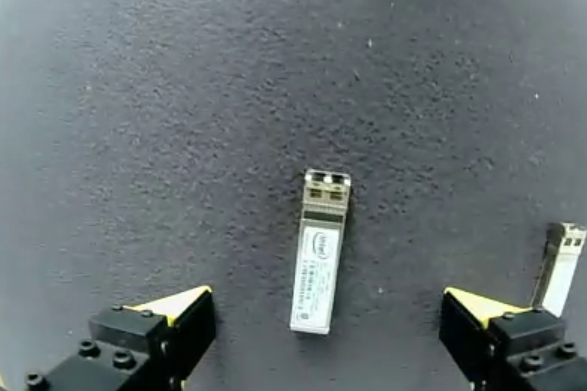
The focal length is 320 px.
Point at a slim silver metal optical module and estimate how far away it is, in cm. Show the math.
Position in the image: (327, 194)
Opposite edges: (298, 249), (338, 254)
Size in the image = sqrt((338 - 298)^2 + (254 - 249)^2) = 40 px
True size: about 1.3 cm
Depth = focal length * true size / size in the image = 320 * 1.3 / 40 = 10.4 cm
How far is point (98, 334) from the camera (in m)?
0.06
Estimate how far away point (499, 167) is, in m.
0.10
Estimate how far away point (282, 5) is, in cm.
10.2
